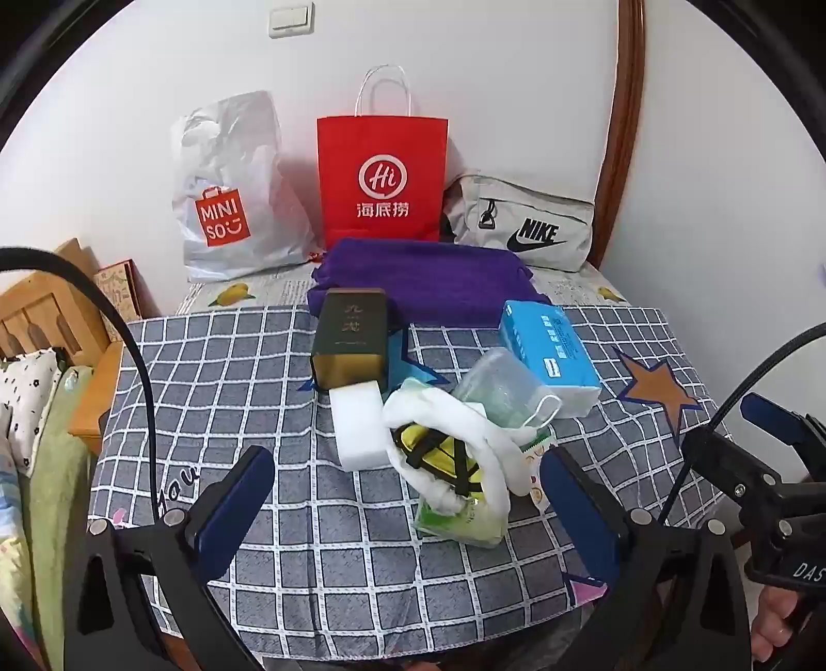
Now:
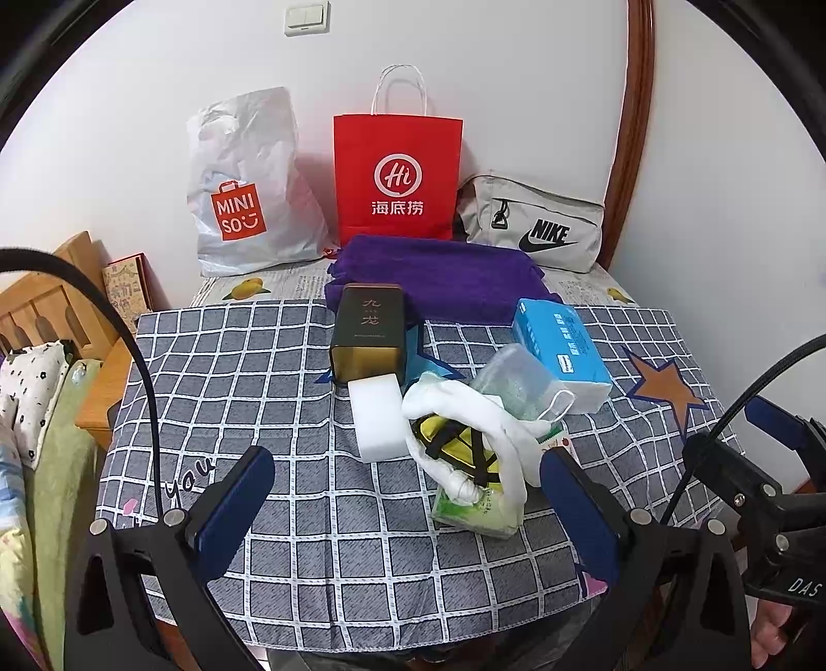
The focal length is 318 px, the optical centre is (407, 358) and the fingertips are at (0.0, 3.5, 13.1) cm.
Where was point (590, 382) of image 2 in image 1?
[578, 386]
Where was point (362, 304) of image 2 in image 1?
[344, 310]
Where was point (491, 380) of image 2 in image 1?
[476, 385]
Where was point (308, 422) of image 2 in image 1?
[290, 431]
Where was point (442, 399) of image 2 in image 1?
[423, 408]
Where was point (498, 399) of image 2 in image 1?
[480, 407]
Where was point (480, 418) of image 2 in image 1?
[461, 427]
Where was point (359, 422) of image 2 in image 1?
[340, 431]
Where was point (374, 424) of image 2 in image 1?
[354, 433]
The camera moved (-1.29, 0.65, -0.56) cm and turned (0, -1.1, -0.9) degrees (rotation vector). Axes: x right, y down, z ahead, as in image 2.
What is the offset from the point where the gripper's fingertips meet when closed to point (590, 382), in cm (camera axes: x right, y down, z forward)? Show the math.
Same point in image 1: (578, 386)
Lens distortion: too large to triangulate
Estimated depth ≈ 30.6 cm
Right of the camera ≈ 20.0 cm
Down from the camera ≈ 2.6 cm
Offset = (right, down, depth) − fingertips = (20.0, 2.6, 30.6) − (0.0, 3.5, 13.1) = (20.0, -0.9, 17.5) cm
If I closed now, would that point be between the fingertips? no
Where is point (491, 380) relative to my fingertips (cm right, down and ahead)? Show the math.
Same point in image 1: (476, 385)
Lens distortion: small
With the camera's turn undone = (476, 385) rotated by (0, 1.1, 0.9) degrees = (482, 386)
Shift in x = 482 − 491 = -9 px, too small to triangulate
Estimated depth ≈ 34.0 cm
Right of the camera ≈ 9.2 cm
Down from the camera ≈ 2.4 cm
Offset = (right, down, depth) − fingertips = (9.2, 2.4, 34.0) − (0.0, 3.5, 13.1) = (9.2, -1.1, 20.9) cm
If I closed now, would that point be between the fingertips? no
